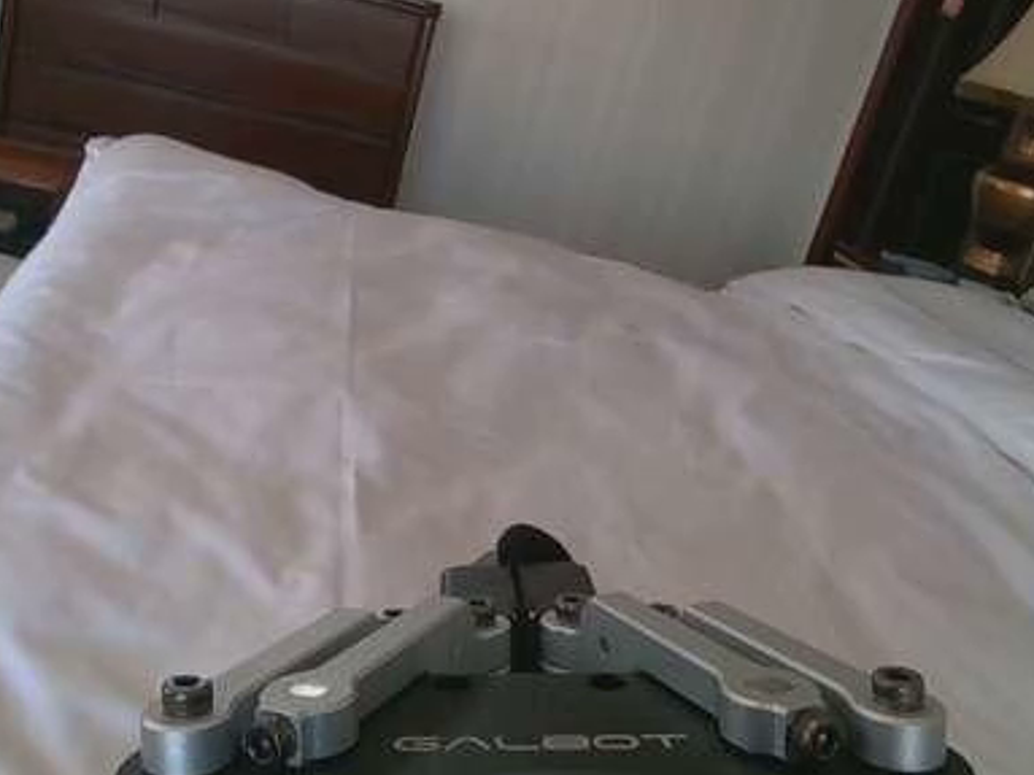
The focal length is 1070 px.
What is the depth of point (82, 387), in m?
0.80
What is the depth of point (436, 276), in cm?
125.3
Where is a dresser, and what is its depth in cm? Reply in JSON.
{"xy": [274, 60], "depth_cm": 291.7}
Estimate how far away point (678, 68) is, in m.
3.52
